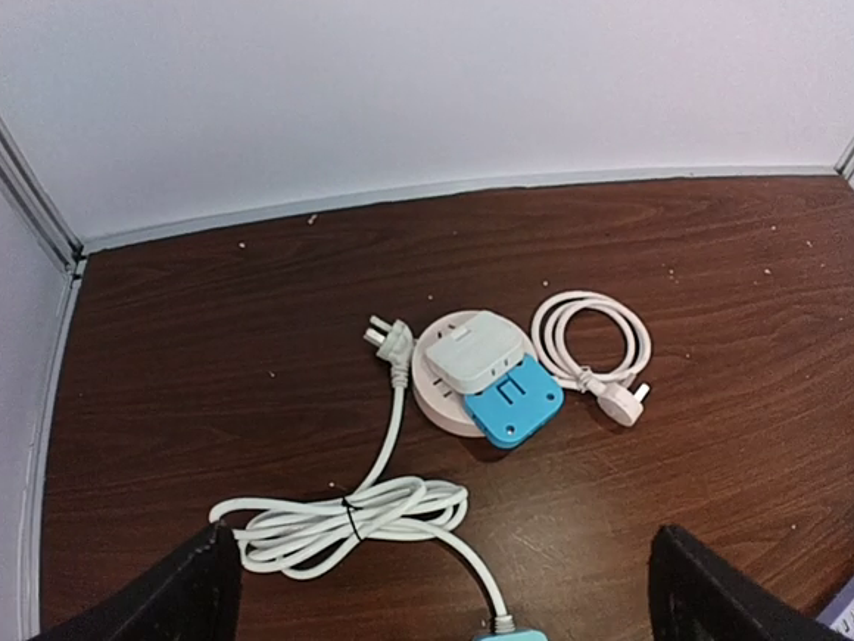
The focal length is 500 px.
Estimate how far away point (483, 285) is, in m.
0.47
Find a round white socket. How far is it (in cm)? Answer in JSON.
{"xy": [442, 404], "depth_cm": 36.5}
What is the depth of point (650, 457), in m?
0.37
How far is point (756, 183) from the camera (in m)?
0.58
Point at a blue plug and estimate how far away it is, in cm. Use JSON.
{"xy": [510, 411], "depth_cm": 34.6}
